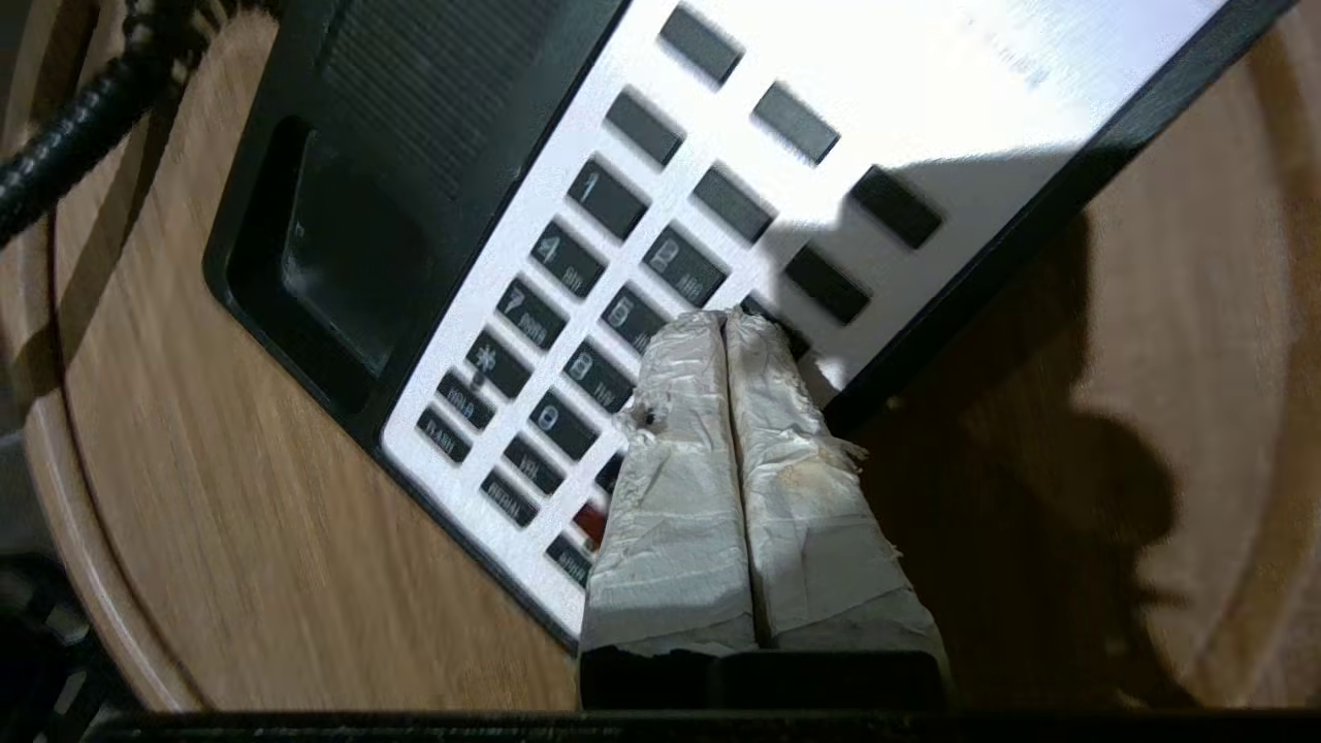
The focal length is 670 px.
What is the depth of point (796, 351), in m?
0.126
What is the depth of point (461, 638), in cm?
20.4
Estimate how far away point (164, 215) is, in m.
0.205
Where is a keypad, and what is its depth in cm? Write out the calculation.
Pixel: (681, 264)
Endpoints: (655, 242), (713, 292)
Apparent size = sqrt((713 - 655)**2 + (292 - 242)**2) = 77 px
Physical size ~ 1.5 cm
Distance = focal length * physical size / apparent size = 670 * 1.5 / 77 = 13.1 cm
